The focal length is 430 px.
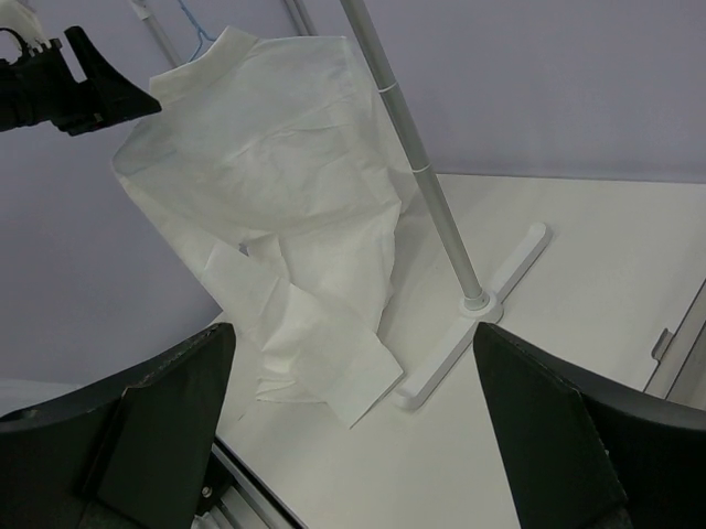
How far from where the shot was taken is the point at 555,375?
0.093 metres

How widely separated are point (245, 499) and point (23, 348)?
1.626 ft

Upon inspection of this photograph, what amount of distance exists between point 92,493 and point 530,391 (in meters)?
0.089

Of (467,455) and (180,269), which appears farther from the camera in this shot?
(180,269)

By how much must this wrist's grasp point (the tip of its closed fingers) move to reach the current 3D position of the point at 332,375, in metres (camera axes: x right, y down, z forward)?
(-0.035, 0.138, 0.494)

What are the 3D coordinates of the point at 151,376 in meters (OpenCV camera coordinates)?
(-0.045, 0.023, 0.093)

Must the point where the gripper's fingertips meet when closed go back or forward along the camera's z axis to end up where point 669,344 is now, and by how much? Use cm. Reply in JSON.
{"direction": "forward", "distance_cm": 26.9}

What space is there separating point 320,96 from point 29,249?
54.9 centimetres

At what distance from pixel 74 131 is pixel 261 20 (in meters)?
0.562

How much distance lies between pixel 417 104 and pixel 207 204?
513mm

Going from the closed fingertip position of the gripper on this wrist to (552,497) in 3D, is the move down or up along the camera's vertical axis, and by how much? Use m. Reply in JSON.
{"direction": "down", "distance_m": 0.029}

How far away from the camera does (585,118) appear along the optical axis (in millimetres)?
716

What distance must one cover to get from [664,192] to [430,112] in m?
0.467

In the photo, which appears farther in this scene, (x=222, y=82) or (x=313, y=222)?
(x=313, y=222)

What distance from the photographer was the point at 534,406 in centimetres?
9.8

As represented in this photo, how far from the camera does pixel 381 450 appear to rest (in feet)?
1.767

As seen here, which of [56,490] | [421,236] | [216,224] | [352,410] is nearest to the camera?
[56,490]

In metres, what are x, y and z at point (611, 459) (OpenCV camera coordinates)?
(0.041, 0.030, 0.068)

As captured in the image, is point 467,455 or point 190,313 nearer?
point 467,455

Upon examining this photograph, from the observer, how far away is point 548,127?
0.771 metres

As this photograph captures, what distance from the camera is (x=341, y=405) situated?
0.609 metres

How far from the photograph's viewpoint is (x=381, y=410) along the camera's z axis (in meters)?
0.582

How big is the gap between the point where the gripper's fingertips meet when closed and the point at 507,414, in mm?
58

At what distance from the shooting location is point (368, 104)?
69.3cm

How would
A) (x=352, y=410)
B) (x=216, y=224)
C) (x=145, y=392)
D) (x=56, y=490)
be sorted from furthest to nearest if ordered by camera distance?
(x=216, y=224) > (x=352, y=410) > (x=145, y=392) > (x=56, y=490)

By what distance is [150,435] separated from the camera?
0.289 ft

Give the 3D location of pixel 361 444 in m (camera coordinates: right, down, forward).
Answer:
(0.005, 0.227, 0.556)
